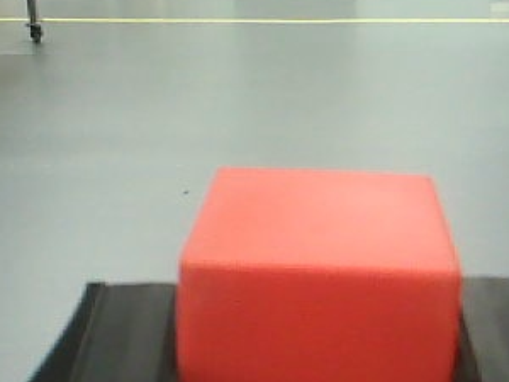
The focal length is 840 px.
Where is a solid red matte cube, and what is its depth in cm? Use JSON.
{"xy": [318, 294], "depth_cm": 9.9}
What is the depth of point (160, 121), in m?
2.884
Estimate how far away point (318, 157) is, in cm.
258.7
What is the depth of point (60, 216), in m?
2.255
